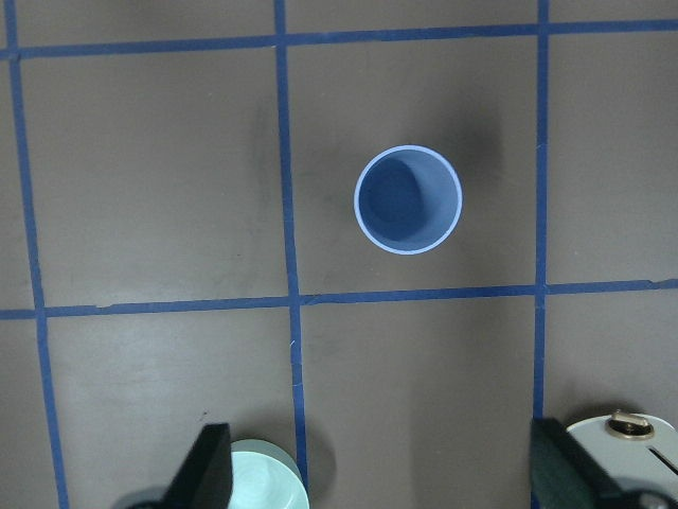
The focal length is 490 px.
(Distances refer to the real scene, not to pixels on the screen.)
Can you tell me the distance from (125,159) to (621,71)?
463mm

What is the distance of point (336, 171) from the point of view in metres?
0.457

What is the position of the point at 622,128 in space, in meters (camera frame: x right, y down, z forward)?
(0.257, -0.114, 0.454)

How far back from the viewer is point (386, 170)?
0.454 m

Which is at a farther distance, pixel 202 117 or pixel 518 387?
pixel 518 387

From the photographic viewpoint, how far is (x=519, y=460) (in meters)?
0.497

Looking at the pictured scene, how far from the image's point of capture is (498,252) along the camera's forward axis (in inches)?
18.46

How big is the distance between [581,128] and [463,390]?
274mm

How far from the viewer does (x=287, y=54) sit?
0.442 metres

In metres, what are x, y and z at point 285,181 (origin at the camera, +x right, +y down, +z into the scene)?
(-0.056, -0.065, 0.458)

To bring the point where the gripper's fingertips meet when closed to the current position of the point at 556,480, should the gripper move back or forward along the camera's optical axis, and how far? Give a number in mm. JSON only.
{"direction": "back", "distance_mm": 32}

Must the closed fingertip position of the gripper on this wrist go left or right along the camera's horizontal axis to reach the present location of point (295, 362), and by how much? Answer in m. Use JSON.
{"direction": "left", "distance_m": 0.060}

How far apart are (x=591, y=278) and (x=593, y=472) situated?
15.80 inches

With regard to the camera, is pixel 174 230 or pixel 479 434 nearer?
pixel 174 230

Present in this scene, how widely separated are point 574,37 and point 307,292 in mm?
339

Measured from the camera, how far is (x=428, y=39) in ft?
1.449

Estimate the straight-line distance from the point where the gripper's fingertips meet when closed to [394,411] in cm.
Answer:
34.7

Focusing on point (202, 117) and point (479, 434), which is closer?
point (202, 117)

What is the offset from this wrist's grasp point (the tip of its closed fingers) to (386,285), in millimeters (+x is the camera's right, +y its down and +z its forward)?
(28, -27, 313)

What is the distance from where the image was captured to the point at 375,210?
0.461 m

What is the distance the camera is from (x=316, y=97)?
0.448m

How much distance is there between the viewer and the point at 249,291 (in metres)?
0.472

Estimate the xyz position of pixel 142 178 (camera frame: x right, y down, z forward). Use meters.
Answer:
(-0.189, -0.068, 0.456)

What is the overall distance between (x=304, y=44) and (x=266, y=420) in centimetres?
36.1

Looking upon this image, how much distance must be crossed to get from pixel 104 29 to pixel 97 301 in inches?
9.89
